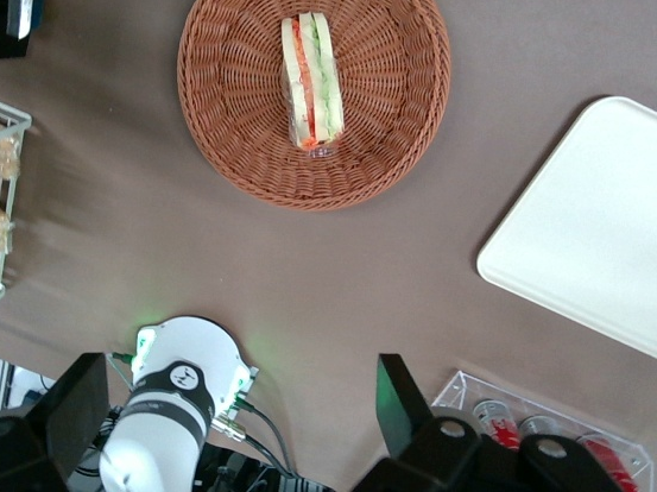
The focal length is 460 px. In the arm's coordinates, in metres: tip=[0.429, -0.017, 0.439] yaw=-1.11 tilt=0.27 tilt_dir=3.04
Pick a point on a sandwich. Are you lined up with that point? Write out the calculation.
Sandwich: pixel (313, 87)
Spot straight below the gripper: (312, 143)
Offset right in the picture ≈ -0.001 m
Offset up in the picture ≈ 0.052 m
Picture right, in the arm's axes = (cos(yaw), sin(yaw)) = (cos(-1.11), sin(-1.11)) = (0.445, -0.896)
Picture up, in the arm's axes = (-sin(yaw), cos(yaw)) = (0.896, 0.445)
Move = offset right · picture right + offset up · picture up = -0.001 · (0.445, -0.896) + 0.052 · (0.896, 0.445) = (0.046, 0.024) m
Goal = tip + move = (0.429, -0.017) + (0.046, 0.024) = (0.475, 0.007) m
Distance to move = √(0.046² + 0.024²) = 0.052 m
Lined up (within 0.02 m)? 0.052 ≥ 0.02, so no
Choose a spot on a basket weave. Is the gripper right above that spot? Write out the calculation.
Basket weave: pixel (386, 21)
Spot straight below the gripper: (312, 143)
Offset right in the picture ≈ 0.071 m
Offset up in the picture ≈ 0.112 m
Picture right, in the arm's axes = (cos(yaw), sin(yaw)) = (cos(-1.11), sin(-1.11)) = (0.445, -0.896)
Picture up, in the arm's axes = (-sin(yaw), cos(yaw)) = (0.896, 0.445)
Move = offset right · picture right + offset up · picture up = 0.071 · (0.445, -0.896) + 0.112 · (0.896, 0.445) = (0.132, -0.014) m
Goal = tip + move = (0.429, -0.017) + (0.132, -0.014) = (0.561, -0.031) m
Distance to move = √(0.132² + (-0.014)²) = 0.133 m
Lined up (within 0.02 m)? 0.133 ≥ 0.02, so no
